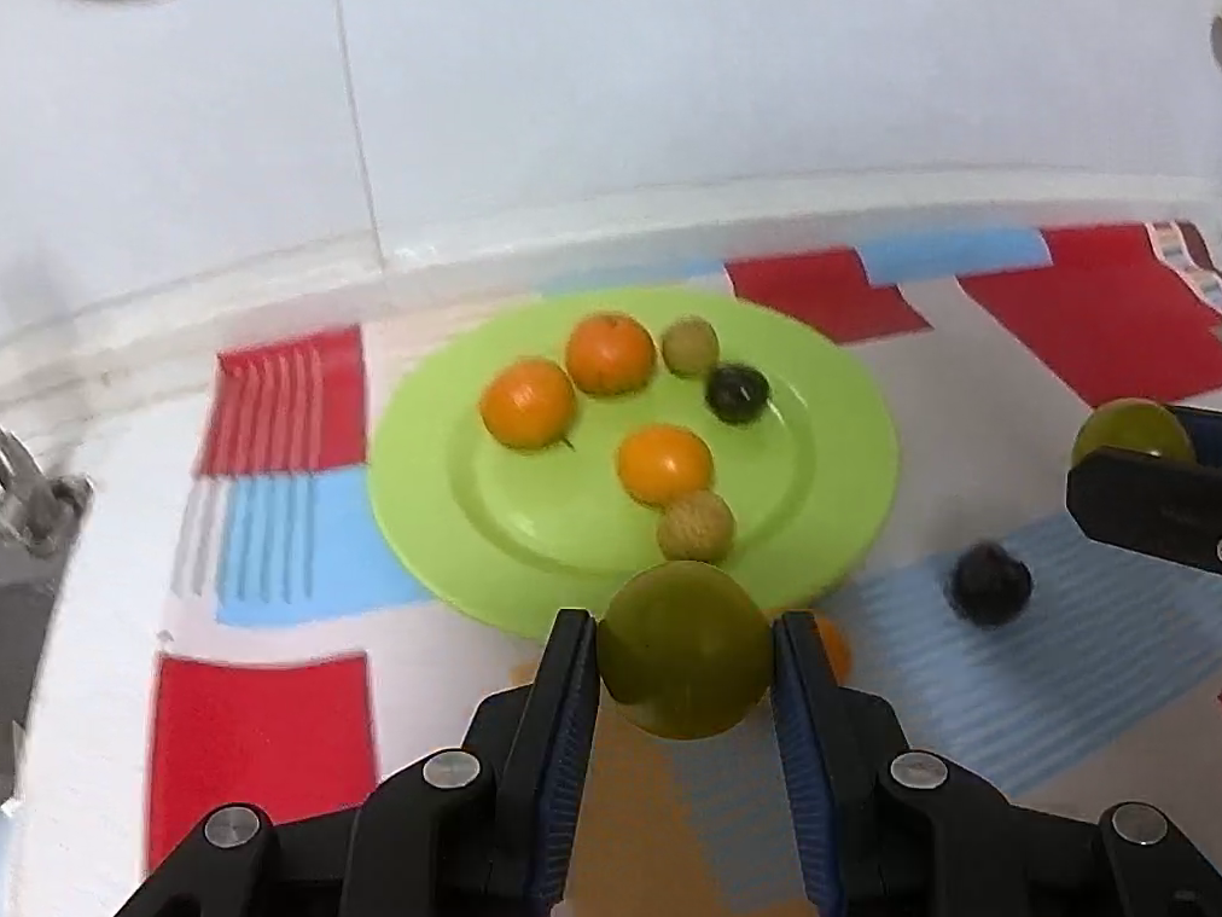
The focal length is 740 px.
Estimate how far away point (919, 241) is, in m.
0.442
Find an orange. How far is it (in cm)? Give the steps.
Position in the image: (662, 459)
Edges: (620, 481), (706, 443)
Apparent size = sqrt((706 - 620)^2 + (481 - 443)^2) = 94 px
Physical size: about 3.5 cm
Distance from the camera = focal length * physical size / apparent size = 740 * 3.5 / 94 = 27.6 cm
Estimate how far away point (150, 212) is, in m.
0.299
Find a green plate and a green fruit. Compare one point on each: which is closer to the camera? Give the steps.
Green plate: at (513, 537), depth: about 27.1 cm
Green fruit: at (681, 639), depth: about 10.9 cm
Compare the depths: 10.9 < 27.1
Closer: green fruit
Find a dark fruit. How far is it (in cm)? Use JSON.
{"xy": [990, 585], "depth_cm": 23.6}
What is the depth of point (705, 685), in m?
0.108
